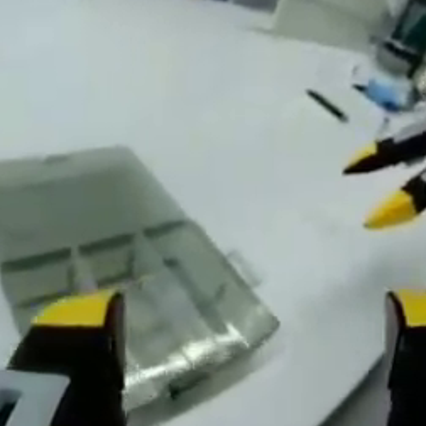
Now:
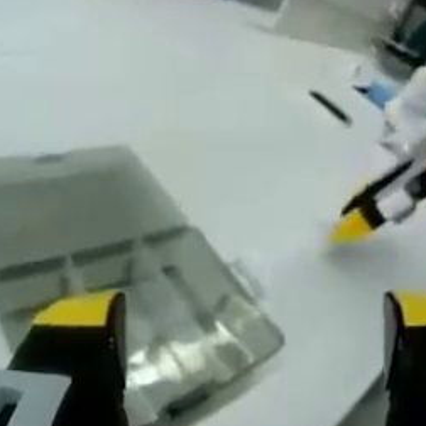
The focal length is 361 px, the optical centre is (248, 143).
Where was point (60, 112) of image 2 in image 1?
[63, 116]
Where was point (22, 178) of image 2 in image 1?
[29, 178]
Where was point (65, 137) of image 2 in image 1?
[69, 140]
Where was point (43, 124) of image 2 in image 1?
[47, 127]
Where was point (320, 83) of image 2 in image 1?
[317, 83]
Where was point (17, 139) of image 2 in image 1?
[23, 142]
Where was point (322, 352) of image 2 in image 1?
[318, 339]
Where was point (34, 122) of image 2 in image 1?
[39, 126]
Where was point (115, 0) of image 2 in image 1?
[114, 7]
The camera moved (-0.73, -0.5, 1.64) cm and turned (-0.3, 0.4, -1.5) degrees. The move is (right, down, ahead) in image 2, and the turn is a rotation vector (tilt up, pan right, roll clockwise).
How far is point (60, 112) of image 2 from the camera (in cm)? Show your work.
Match in image 1: (63, 116)
Lens distortion: too large to triangulate
Estimated depth ≈ 38.0 cm
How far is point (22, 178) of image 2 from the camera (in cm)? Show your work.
Match in image 1: (29, 178)
Lens distortion: too large to triangulate
Estimated depth ≈ 26.0 cm
